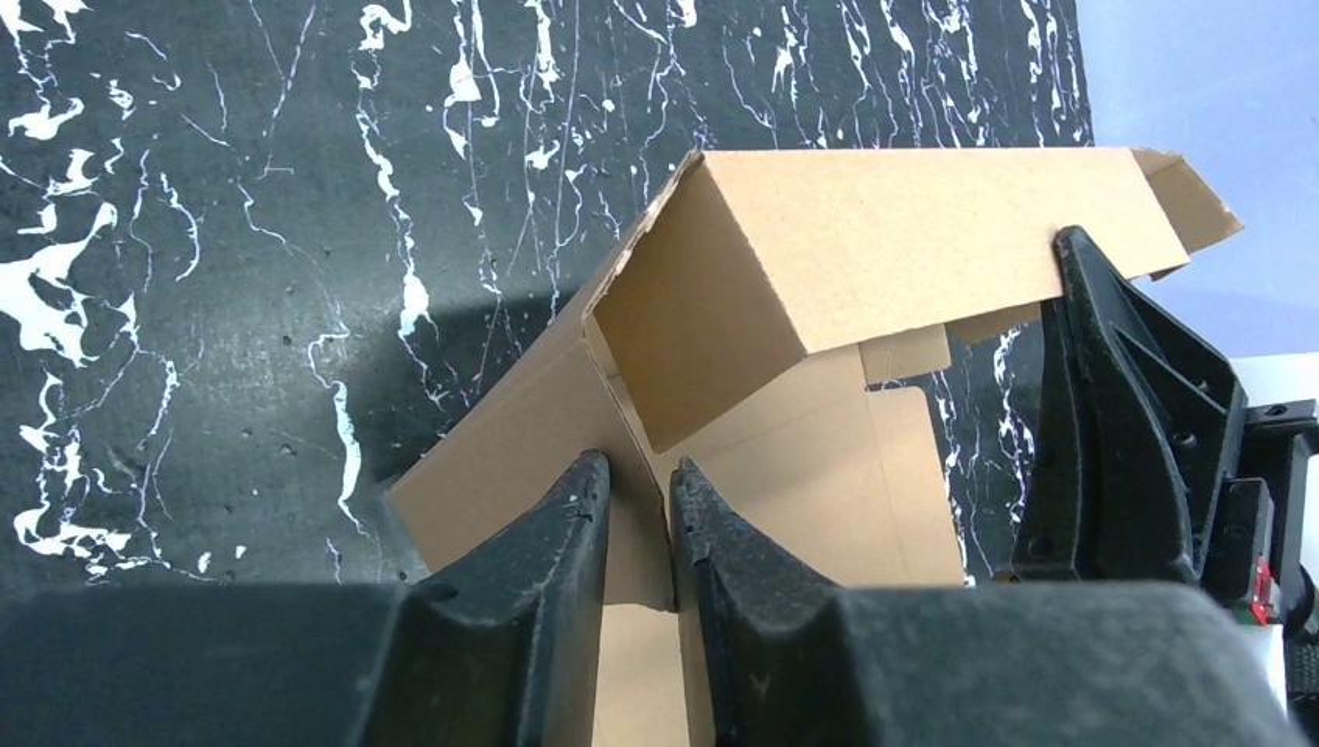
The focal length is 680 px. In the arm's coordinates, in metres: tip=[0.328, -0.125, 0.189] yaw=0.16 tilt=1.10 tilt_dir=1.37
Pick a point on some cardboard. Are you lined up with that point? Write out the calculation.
Cardboard: pixel (798, 268)
Where the gripper would land if lowered vertically: (636, 459)
Offset right in the image ≈ 0.038 m
Offset up in the image ≈ 0.046 m
Image right, in the arm's axes = (cos(yaw), sin(yaw)) = (cos(0.16), sin(0.16)) = (0.987, 0.159)
Image up, in the arm's axes = (-sin(yaw), cos(yaw)) = (-0.159, 0.987)
Move = offset right × image right + offset up × image up = 0.038 × (0.987, 0.159) + 0.046 × (-0.159, 0.987) = (0.030, 0.051) m
Target = tip + move = (0.328, -0.125) + (0.030, 0.051) = (0.358, -0.074) m
Length of the move = √(0.030² + 0.051²) = 0.059 m
Lined up (within 0.02 m)? 0.059 ≥ 0.02, so no
